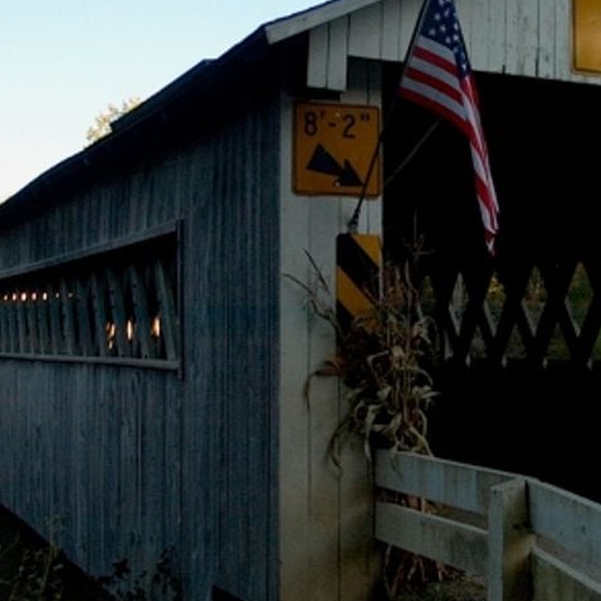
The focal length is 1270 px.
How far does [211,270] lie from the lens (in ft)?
24.1

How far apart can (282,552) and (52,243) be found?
699 cm

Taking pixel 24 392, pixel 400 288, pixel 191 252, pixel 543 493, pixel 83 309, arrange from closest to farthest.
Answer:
pixel 543 493, pixel 400 288, pixel 191 252, pixel 83 309, pixel 24 392

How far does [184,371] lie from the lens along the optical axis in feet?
26.0

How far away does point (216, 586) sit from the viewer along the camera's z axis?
23.5 ft

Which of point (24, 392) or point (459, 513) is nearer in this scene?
point (459, 513)

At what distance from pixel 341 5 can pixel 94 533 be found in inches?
221

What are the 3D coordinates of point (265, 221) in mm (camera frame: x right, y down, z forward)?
(-174, -395, 6372)

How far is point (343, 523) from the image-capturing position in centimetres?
625

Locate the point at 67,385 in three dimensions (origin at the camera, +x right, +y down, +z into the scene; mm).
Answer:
(-2057, 748, 11319)

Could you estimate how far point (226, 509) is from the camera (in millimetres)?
7010

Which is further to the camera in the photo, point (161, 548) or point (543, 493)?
point (161, 548)

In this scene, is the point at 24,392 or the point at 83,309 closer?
the point at 83,309

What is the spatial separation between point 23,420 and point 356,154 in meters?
8.27

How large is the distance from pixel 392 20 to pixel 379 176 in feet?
2.54

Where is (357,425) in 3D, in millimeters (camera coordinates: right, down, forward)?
(280, 612, 6203)

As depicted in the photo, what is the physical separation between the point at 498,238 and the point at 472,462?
2194 mm

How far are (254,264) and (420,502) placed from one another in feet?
4.87

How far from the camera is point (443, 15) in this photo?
5867mm

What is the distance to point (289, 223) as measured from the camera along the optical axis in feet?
20.2

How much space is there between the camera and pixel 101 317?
10318 millimetres

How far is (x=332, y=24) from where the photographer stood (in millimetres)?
6026

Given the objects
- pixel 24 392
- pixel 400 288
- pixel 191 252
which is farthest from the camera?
pixel 24 392
